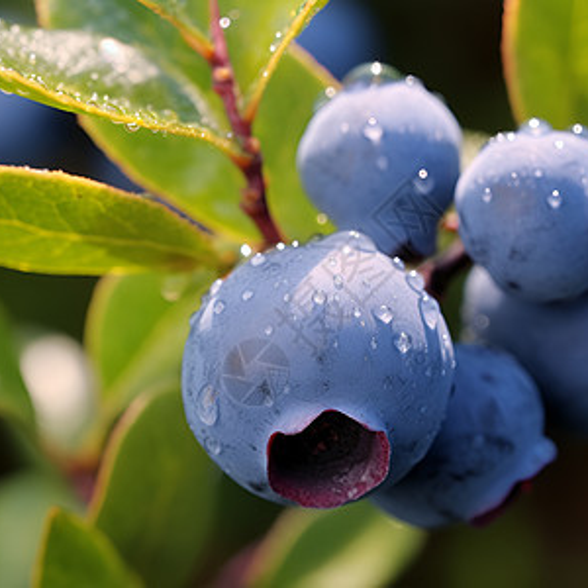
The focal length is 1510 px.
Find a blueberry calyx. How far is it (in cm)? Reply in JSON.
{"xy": [328, 461], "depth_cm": 8.3}
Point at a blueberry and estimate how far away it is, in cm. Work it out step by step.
Position in the image: (318, 371)
Endpoints: (212, 457), (422, 287)
Size in pixels = √((422 - 212)² + (457 - 287)²) = 270 px
True size ≈ 1.4 cm
Distance = focal length × true size / size in pixels = 1510 × 1.4 / 270 = 7.8 cm
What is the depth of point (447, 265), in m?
0.097
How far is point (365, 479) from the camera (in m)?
0.081
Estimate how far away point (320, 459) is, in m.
0.083
